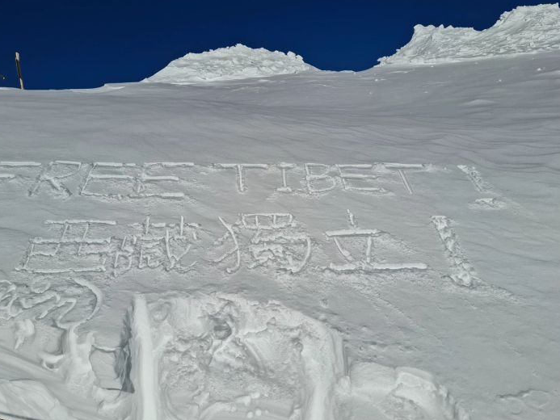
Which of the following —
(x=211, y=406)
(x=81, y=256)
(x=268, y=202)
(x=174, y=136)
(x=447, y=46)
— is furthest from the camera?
(x=447, y=46)

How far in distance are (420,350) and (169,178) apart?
2.83m

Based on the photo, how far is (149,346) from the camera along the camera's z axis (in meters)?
2.91

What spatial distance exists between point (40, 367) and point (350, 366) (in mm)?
1763

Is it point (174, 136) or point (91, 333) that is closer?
point (91, 333)

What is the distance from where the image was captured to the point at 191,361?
9.49 feet

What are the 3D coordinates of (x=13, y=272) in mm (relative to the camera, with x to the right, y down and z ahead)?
(-1851, 435, 3422)

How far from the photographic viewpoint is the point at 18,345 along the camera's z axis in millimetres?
2919

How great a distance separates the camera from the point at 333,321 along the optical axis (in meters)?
3.18

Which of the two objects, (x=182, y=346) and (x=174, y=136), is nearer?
(x=182, y=346)

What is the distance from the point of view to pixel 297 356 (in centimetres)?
296

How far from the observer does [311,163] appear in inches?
205

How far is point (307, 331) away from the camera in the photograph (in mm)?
3111

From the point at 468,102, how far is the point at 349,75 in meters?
4.59

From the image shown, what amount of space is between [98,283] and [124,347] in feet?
2.09

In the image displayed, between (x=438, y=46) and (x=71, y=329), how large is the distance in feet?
57.6

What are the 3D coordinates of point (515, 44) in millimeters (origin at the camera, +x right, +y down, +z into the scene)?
(6292, -4424, 13767)

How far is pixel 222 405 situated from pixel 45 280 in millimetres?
1571

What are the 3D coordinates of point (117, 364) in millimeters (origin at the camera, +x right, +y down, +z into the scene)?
(-934, 890, 2848)

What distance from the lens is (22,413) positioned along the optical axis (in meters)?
2.42

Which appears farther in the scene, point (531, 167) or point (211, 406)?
point (531, 167)

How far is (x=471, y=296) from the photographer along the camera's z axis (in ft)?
11.4

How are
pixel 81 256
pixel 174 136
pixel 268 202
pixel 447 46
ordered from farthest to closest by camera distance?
pixel 447 46 → pixel 174 136 → pixel 268 202 → pixel 81 256
